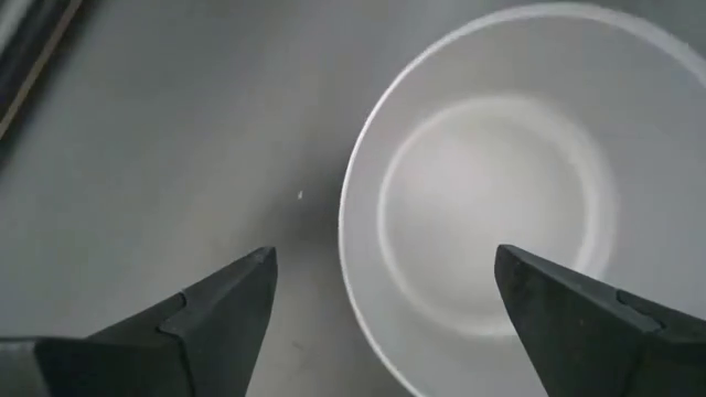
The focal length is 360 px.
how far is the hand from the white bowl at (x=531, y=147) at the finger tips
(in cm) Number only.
13.7
